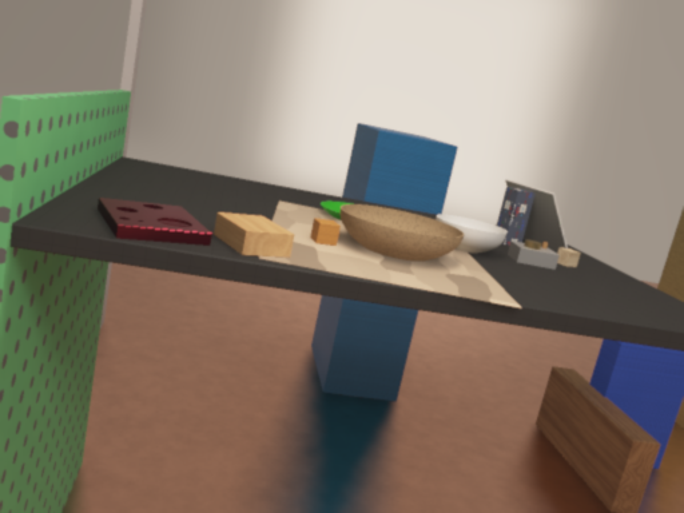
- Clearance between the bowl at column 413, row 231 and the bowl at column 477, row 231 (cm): 4.0 cm
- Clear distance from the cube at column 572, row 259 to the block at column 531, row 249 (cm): 3.8 cm
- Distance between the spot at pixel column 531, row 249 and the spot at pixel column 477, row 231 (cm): 13.0 cm
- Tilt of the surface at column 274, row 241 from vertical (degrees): 0°
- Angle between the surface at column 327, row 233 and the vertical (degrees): 0°
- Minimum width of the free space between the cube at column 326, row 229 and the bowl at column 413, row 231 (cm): 1.2 cm
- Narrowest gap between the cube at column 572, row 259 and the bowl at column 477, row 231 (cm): 14.4 cm
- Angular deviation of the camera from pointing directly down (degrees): 77°
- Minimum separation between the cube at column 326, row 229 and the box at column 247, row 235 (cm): 9.3 cm
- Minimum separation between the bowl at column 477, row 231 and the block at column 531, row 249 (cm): 3.1 cm
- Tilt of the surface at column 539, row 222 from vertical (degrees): 35°
